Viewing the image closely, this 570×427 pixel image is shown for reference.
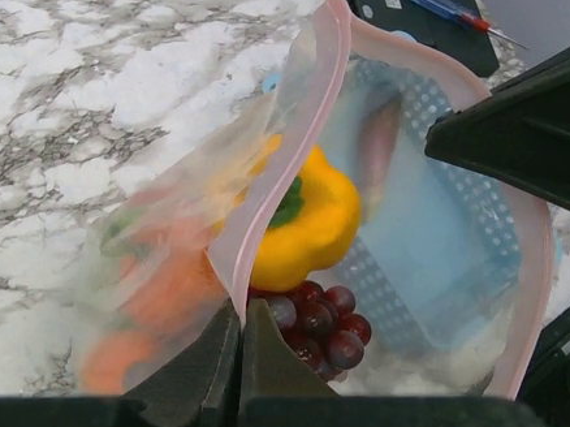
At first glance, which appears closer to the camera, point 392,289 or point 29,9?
point 392,289

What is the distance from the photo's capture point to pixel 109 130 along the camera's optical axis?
1.614ft

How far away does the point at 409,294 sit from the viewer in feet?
1.464

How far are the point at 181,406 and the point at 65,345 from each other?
0.378 m

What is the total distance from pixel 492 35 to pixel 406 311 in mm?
524

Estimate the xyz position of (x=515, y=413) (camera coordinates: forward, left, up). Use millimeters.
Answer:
(33, -15, -13)

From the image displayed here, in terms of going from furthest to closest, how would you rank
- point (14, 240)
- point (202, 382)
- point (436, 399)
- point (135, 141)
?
point (135, 141), point (14, 240), point (202, 382), point (436, 399)

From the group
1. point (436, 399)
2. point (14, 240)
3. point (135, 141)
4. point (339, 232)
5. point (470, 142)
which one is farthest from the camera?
point (135, 141)

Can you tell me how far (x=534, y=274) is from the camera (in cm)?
19.9

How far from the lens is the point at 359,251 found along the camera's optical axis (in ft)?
1.513

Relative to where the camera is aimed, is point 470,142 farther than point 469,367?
No

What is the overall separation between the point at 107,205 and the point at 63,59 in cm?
16.1

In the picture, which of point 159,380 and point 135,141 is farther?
point 135,141

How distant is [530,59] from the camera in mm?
789

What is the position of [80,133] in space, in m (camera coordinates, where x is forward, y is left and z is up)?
(0.480, 0.194, 0.075)

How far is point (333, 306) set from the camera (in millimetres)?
246

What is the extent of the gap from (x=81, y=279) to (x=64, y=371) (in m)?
0.078

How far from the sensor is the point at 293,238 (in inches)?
8.91

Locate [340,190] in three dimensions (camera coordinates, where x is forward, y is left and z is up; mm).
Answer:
(232, -25, 10)

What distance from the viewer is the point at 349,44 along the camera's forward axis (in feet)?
0.526

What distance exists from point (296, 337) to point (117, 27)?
1.437ft

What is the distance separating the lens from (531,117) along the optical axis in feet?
0.592
